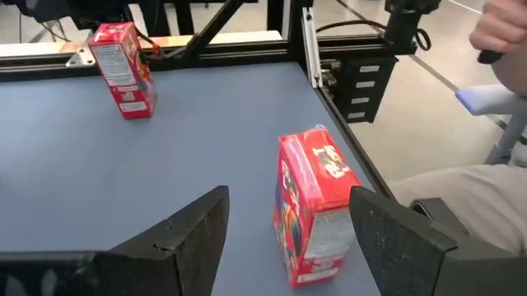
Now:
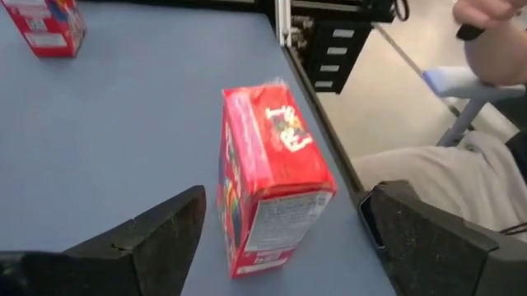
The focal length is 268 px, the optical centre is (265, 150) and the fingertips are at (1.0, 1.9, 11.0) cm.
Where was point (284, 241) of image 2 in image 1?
[336, 248]
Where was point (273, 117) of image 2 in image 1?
[319, 154]
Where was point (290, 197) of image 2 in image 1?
[337, 210]
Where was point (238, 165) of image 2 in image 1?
[296, 191]
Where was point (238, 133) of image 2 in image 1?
[294, 167]
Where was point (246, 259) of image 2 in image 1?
[305, 267]
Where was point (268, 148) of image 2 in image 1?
[317, 176]
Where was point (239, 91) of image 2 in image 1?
[291, 137]
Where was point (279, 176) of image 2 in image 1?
[328, 196]
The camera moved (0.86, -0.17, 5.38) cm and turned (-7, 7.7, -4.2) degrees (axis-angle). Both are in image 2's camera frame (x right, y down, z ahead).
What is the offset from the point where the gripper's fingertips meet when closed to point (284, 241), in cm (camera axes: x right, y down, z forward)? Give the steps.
Same point in image 1: (336, 248)
Lens distortion: small
With the camera's turn undone = (336, 248) rotated by (7, -7.7, 4.2) degrees = (291, 214)
Parallax in y = 214 - 241 = -27 px
Pixels from centre = 214 - 150 = 64 px
Depth = (focal length · move down - pixels from centre · move ahead) / parallax = (268 · (-0.17) - 64 · 5.38) / (-27) = (-45.56 - 344.32) / (-27) = -389.88 / (-27) = 14.4 cm
Right of the camera = (x - centre x) · depth / focal length = (284 - 265) · 14.4 / 268 = 1.0 cm
Down from the camera = (y - centre y) · depth / focal length = (241 - 150) · 14.4 / 268 = 4.9 cm
From the fingertips = (right, down, depth) - fingertips = (1.0, 4.9, 14.4) - (1.0, 1.9, 11.0) = (0.0, 3.0, 3.4) cm
Between the fingers? no
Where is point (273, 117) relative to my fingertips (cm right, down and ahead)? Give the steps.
Same point in image 1: (319, 154)
Lens distortion: small
With the camera's turn undone = (319, 154) rotated by (7, -7.7, 4.2) degrees = (283, 124)
Parallax in x = 283 - 273 = 10 px
Pixels from centre = 283 - 265 = 18 px
Depth = (focal length · move right - pixels from centre · move ahead) / parallax = (268 · 0.86 - 18 · 5.38) / 10 = (230.48 - 96.84) / 10 = 133.64 / 10 = 13.4 cm
Right of the camera = (x - centre x) · depth / focal length = (273 - 265) · 13.4 / 268 = 0.4 cm
Down from the camera = (y - centre y) · depth / focal length = (117 - 150) · 13.4 / 268 = -1.6 cm
From the fingertips = (right, down, depth) - fingertips = (0.4, -1.6, 13.4) - (1.0, 1.9, 11.0) = (-0.6, -3.5, 2.4) cm
Between the fingers? no
